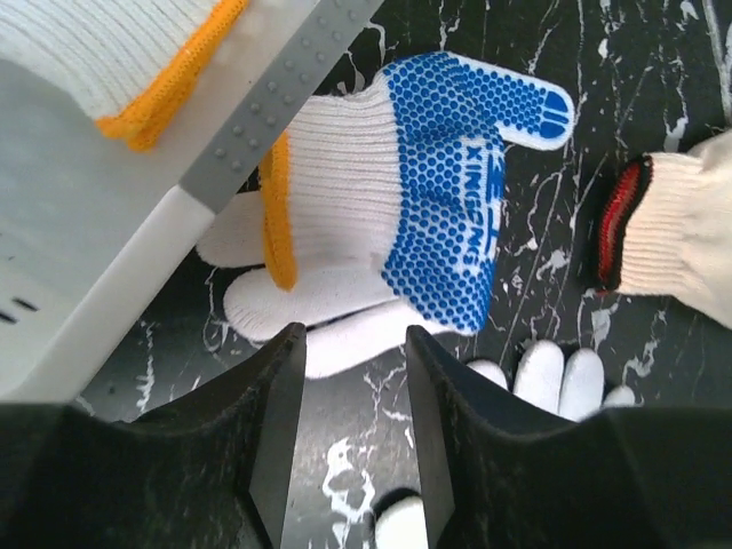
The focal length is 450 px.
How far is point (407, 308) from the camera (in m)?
0.196
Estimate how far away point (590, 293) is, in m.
0.241
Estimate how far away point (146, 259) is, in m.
0.091
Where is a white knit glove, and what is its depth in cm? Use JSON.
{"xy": [257, 308], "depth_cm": 17.9}
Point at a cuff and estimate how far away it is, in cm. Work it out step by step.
Pixel: (659, 185)
Endpoints: (632, 293), (663, 154)
Apparent size = √((663 − 632)² + (293 − 154)²) = 142 px
True size ≈ 7.1 cm
Distance from the camera = focal length × true size / apparent size = 450 × 7.1 / 142 = 22.5 cm
